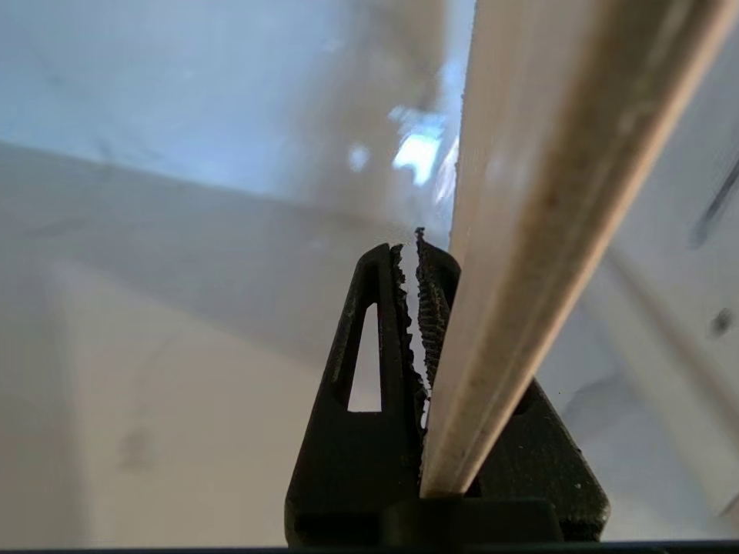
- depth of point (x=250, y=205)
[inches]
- approx. 20.1in
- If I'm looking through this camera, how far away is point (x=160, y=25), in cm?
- approx. 46.3cm
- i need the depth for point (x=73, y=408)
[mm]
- approx. 276mm
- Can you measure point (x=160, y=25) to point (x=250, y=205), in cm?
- approx. 18.6cm
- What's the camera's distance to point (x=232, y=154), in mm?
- approx. 510mm
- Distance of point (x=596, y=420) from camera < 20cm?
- no
